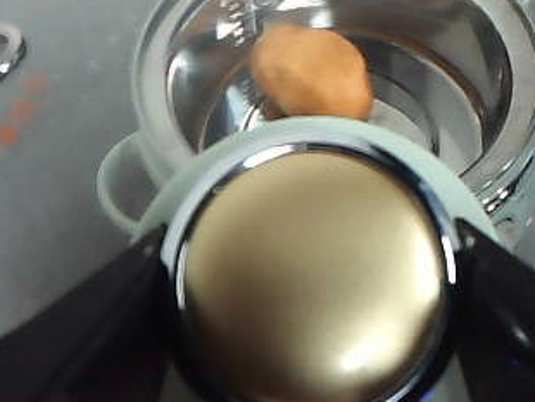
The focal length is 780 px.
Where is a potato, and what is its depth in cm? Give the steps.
Location: (311, 73)
Opposite edges: (250, 68), (371, 73)
Span in pixels = sqrt((371 - 250)^2 + (73 - 68)^2) = 121 px
True span ≈ 7.8 cm
Distance = focal length * true span / span in pixels = 780 * 7.8 / 121 = 50.3 cm
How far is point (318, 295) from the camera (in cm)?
10.4
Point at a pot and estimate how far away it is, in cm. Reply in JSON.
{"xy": [506, 47], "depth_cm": 47.1}
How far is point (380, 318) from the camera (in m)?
0.103
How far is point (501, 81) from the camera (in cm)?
47.7
